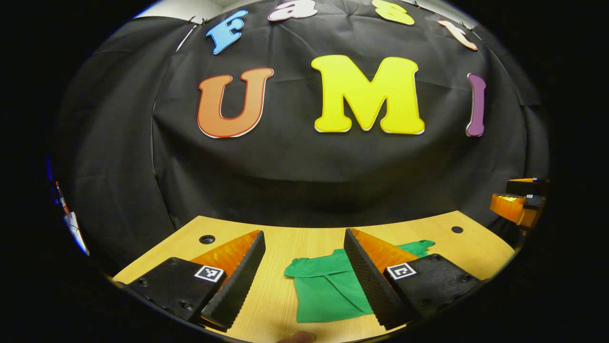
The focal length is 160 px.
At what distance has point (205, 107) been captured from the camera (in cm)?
38.5

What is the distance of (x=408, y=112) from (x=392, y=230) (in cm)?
46.1

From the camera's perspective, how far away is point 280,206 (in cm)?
48.3

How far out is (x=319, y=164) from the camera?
1.455ft

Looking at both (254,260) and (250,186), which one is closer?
(254,260)

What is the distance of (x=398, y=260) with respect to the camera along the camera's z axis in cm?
7.3

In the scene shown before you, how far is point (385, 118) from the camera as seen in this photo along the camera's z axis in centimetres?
40.3

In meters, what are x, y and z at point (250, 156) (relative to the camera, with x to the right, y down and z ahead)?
(-0.158, -0.059, 0.425)

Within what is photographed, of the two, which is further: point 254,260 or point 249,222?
point 249,222

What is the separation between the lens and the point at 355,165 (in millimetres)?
443

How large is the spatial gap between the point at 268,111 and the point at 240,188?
11.11 inches

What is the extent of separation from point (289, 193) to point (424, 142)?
532mm

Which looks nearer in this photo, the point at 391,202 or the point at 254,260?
the point at 254,260

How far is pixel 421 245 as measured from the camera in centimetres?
30.8

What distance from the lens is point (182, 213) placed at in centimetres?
47.0

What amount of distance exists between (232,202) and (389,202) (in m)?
0.559

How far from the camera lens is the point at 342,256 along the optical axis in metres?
0.336

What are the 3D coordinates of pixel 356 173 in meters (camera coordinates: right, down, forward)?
(0.161, -0.002, 0.450)

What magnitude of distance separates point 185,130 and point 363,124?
593 mm

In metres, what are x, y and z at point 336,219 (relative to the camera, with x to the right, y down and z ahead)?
(0.111, 0.179, 0.502)

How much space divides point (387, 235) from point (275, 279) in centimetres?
36.0
